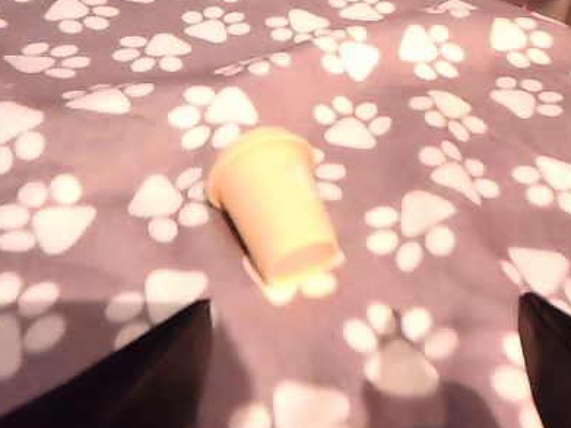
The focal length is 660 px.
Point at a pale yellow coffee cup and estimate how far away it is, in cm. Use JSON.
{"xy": [262, 180], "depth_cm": 20.0}
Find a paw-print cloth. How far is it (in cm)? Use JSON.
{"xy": [54, 114], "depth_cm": 24.4}
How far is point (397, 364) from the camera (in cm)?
18.4
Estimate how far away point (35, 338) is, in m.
0.181
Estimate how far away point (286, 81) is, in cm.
27.1
